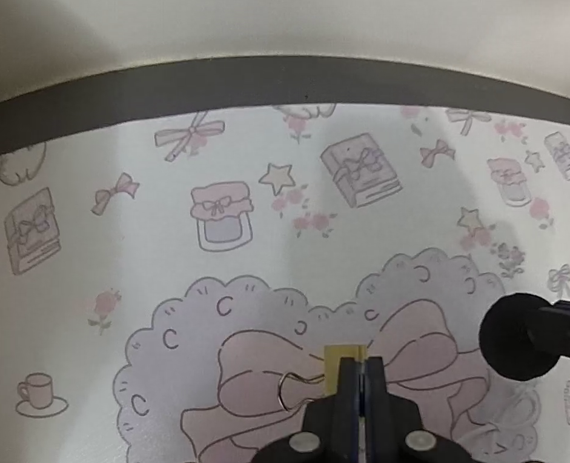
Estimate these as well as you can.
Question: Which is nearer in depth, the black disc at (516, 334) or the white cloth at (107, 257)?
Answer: the black disc

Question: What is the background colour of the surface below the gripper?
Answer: White

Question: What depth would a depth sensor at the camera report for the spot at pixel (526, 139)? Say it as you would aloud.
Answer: twenty-two centimetres

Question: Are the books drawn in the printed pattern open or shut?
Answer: The drawn books are shut.

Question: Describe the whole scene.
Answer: A dark gripper reaches in from the bottom over a pale surface printed with pink bows, books, jars, stars and flowers. A yellow piece and a bent wire loop are at its tips, and a round black object is at the right. A grey curved band runs across the top, with a plain pale area beyond it.

